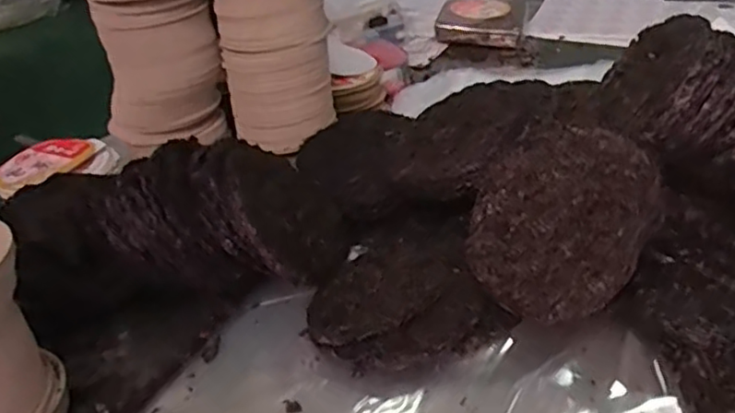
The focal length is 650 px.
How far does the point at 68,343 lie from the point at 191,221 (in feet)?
0.63

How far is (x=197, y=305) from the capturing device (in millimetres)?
745

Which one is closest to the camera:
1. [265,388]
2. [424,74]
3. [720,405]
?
[720,405]

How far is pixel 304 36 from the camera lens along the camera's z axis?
927 millimetres

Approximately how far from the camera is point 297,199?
811 millimetres

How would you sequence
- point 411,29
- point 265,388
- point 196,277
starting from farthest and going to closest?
point 411,29 → point 196,277 → point 265,388

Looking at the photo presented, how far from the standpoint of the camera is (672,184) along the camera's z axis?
0.73m

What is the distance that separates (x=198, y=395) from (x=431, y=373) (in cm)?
23.3

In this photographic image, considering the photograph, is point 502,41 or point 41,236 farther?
point 502,41

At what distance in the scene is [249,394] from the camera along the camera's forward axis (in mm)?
648

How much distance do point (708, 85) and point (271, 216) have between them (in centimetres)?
48.2

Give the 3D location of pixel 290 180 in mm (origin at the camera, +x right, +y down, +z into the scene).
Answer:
(-98, -34, 833)

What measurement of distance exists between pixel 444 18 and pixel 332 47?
11.65 inches

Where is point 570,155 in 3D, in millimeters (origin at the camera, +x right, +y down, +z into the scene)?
(216, -55, 688)

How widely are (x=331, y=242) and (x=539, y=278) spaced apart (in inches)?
10.43

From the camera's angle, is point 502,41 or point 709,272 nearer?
point 709,272

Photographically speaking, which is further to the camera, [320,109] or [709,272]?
[320,109]

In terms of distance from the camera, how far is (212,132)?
98.3 centimetres

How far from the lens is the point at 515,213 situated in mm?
707

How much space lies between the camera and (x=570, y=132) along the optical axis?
0.70 metres

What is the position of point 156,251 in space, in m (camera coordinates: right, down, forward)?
(-0.230, 0.048, 0.713)

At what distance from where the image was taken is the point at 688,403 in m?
0.57

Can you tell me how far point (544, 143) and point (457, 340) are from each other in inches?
9.29
